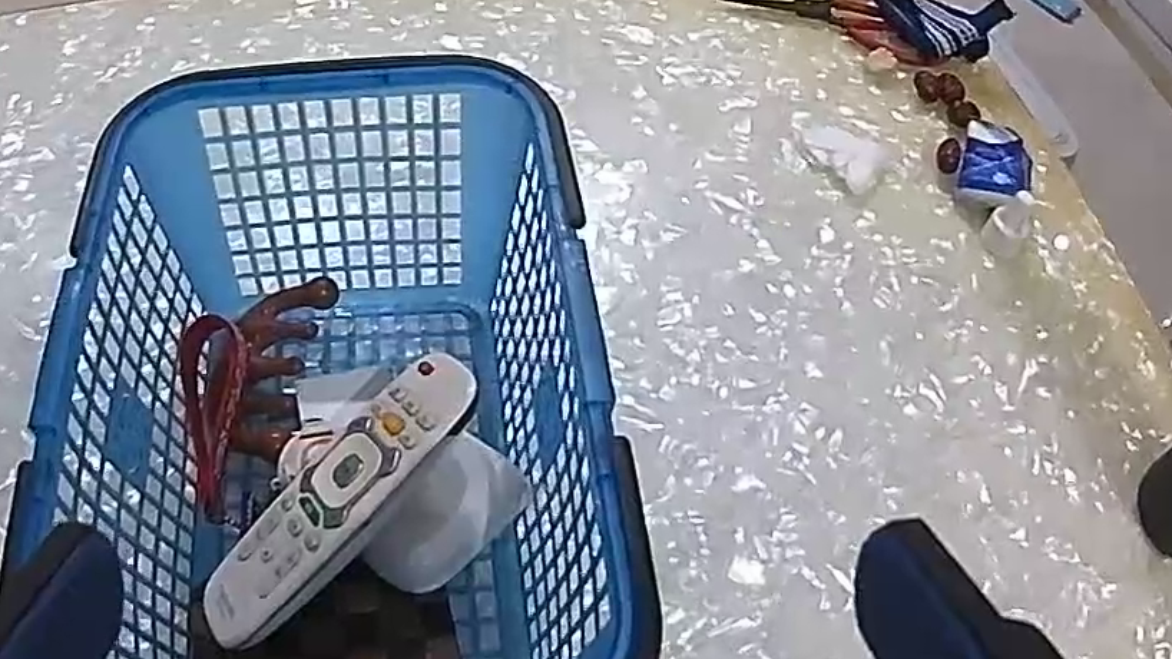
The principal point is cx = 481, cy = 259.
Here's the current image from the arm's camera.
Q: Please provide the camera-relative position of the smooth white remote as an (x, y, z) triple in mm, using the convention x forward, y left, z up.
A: (304, 64, -90)
